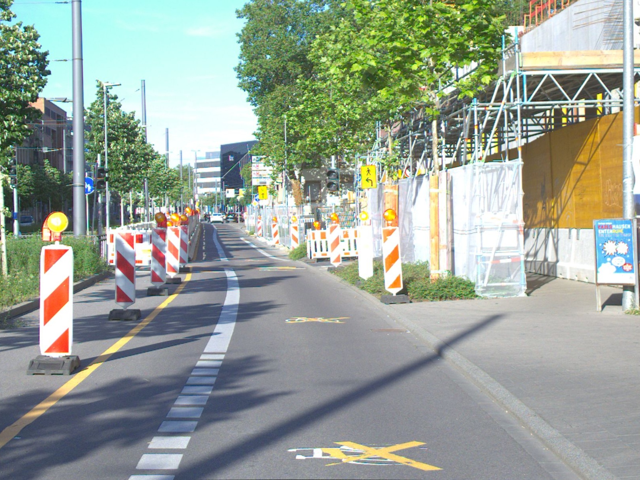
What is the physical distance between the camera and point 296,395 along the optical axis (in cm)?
1166

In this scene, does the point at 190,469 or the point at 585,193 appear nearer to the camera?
the point at 190,469

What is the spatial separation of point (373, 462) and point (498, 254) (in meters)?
14.8

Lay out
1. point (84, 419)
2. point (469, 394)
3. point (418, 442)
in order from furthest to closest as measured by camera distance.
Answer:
point (469, 394) → point (84, 419) → point (418, 442)

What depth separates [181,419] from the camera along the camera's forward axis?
33.1ft

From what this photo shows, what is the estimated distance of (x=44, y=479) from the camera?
25.5ft

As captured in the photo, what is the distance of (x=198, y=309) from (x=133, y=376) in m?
8.96

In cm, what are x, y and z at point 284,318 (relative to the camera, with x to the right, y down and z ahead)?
(-52, 113, 1993)

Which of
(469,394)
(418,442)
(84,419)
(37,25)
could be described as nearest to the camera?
(418,442)

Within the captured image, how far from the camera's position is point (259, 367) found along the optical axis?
1355 cm

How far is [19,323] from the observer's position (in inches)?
708

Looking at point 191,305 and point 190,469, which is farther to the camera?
point 191,305

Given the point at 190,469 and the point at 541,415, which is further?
the point at 541,415

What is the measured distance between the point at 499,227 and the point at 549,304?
2.89 m

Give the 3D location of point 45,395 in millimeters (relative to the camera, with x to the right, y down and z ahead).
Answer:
(-2258, 1266, 11254)

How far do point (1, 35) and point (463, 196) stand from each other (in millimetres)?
9998

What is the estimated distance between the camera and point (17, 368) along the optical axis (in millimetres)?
13170

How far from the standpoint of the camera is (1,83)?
2730 cm

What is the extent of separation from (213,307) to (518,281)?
5.19 m

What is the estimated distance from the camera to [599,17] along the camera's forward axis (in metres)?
39.2

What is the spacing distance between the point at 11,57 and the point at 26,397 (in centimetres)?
1771

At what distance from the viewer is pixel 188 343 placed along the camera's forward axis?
15870 millimetres

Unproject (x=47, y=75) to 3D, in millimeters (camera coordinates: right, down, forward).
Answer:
(-5465, -3277, 27412)
